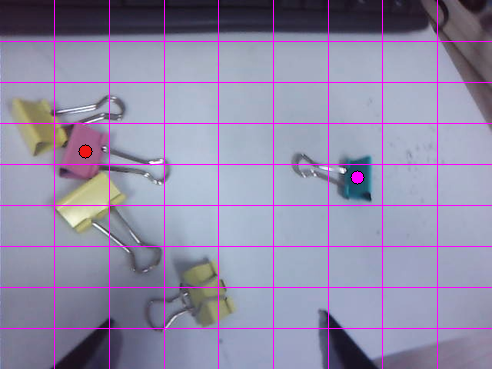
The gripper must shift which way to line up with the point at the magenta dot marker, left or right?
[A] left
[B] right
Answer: B
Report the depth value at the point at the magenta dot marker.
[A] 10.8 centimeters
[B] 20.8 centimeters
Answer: B
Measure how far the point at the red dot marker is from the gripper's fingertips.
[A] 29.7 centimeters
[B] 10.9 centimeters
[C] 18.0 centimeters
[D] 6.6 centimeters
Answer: B
